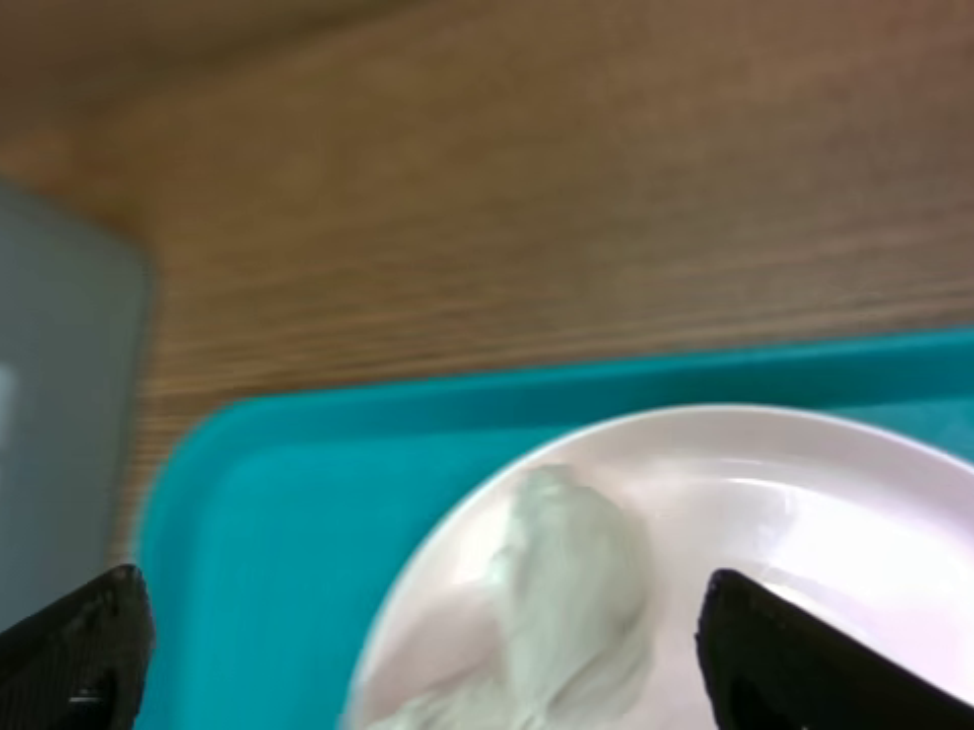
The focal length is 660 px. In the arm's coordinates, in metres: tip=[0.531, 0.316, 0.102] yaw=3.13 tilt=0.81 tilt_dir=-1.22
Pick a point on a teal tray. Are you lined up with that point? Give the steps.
Teal tray: at (309, 485)
Spot straight below the gripper: (537, 592)
Offset right in the image ~ -0.080 m
Offset up in the image ~ 0.033 m
Image right, in the arm's axes = (cos(yaw), sin(yaw)) = (cos(3.13), sin(3.13)) = (-1.000, 0.012)
Image up, in the arm's axes = (-sin(yaw), cos(yaw)) = (-0.012, -1.000)
Move = offset right * image right + offset up * image up = -0.080 * (-1.000, 0.012) + 0.033 * (-0.012, -1.000) = (0.080, -0.034) m
Goal = tip + move = (0.531, 0.316) + (0.080, -0.034) = (0.611, 0.282) m
Length of the move = sqrt(0.080**2 + (-0.034)**2) = 0.087 m
Lined up (within 0.02 m)? 0.087 >= 0.02, so no
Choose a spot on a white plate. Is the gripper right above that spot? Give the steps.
White plate: at (800, 497)
Spot straight below the gripper: (537, 592)
Offset right in the image ~ 0.065 m
Offset up in the image ~ 0.023 m
Image right, in the arm's axes = (cos(yaw), sin(yaw)) = (cos(3.13), sin(3.13)) = (-1.000, 0.012)
Image up, in the arm's axes = (-sin(yaw), cos(yaw)) = (-0.012, -1.000)
Move = offset right * image right + offset up * image up = 0.065 * (-1.000, 0.012) + 0.023 * (-0.012, -1.000) = (-0.065, -0.022) m
Goal = tip + move = (0.531, 0.316) + (-0.065, -0.022) = (0.466, 0.294) m
Length of the move = sqrt((-0.065)**2 + (-0.022)**2) = 0.069 m
Lined up (within 0.02 m)? 0.069 >= 0.02, so no
